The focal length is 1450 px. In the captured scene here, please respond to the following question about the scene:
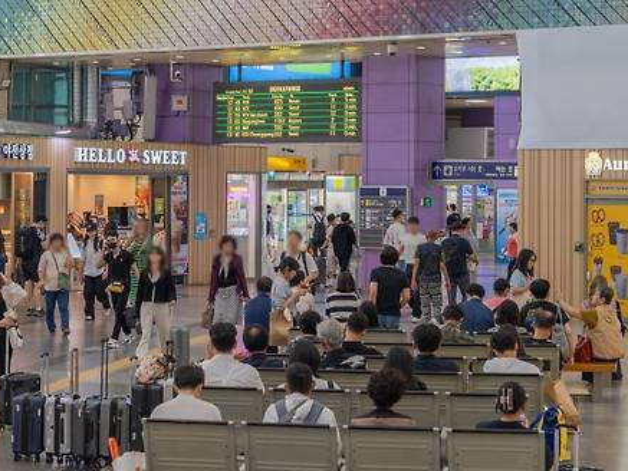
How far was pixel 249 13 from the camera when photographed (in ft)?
85.8

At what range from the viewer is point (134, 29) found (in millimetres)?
27697

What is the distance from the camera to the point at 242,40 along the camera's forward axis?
26.2 m

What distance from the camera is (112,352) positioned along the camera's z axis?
18.8m

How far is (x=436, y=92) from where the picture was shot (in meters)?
27.7

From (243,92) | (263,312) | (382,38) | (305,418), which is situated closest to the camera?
(305,418)

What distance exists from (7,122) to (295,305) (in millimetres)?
13135

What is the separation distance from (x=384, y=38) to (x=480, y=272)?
12460 mm

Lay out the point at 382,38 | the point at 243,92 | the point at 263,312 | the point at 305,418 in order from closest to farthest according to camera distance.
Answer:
the point at 305,418 → the point at 263,312 → the point at 382,38 → the point at 243,92

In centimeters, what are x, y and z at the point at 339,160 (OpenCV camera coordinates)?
(66, -192, 3678)

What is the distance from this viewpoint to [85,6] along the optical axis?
92.5 ft

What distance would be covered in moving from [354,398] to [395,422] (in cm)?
131

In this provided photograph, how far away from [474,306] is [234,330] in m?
4.37

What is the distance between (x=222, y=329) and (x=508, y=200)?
33.0m

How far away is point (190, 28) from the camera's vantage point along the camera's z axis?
26963 mm

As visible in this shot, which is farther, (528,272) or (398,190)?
(398,190)

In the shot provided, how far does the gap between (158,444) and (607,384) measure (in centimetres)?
852

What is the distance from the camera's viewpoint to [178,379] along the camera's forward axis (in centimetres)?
874

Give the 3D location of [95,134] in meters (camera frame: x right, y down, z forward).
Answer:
(-4.75, -2.20, 31.37)

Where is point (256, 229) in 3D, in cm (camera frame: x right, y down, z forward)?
(-122, -14, 3070)

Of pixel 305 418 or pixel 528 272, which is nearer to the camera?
pixel 305 418

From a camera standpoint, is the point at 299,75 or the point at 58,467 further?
the point at 299,75

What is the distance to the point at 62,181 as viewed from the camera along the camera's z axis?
26991 millimetres
